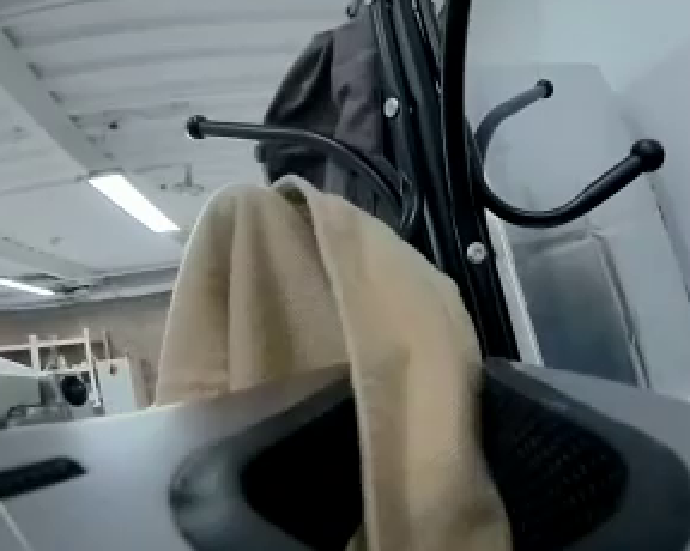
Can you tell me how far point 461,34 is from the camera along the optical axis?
0.465ft

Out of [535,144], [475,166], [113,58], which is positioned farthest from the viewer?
[113,58]

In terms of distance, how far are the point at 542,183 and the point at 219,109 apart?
2088 millimetres

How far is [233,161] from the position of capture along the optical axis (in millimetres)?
2780

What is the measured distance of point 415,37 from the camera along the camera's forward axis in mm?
205

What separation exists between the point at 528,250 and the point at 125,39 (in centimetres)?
183.0

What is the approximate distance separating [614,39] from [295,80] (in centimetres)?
74.1

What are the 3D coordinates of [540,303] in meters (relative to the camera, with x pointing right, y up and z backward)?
(0.269, -0.049, -0.469)

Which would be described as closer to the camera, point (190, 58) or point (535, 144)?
point (535, 144)

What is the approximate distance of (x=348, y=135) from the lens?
9.89 inches

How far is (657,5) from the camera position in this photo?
1.306 ft

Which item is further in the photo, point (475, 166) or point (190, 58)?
point (190, 58)

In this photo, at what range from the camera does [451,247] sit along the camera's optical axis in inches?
7.80

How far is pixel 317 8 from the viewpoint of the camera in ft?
4.369

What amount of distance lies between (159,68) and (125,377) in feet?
15.902

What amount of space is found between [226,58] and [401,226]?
184.2cm

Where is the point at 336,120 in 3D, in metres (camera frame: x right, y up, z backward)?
(-0.010, 0.119, -0.269)

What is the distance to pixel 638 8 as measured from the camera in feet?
1.441

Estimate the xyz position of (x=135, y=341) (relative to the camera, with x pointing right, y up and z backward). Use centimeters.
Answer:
(-312.0, -106.4, -543.7)

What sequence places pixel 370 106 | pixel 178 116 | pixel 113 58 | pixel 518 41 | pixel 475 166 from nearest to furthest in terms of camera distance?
pixel 475 166
pixel 370 106
pixel 518 41
pixel 113 58
pixel 178 116

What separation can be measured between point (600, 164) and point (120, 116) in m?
2.375

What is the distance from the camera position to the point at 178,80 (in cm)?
171.6

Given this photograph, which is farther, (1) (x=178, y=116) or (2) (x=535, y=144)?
(1) (x=178, y=116)
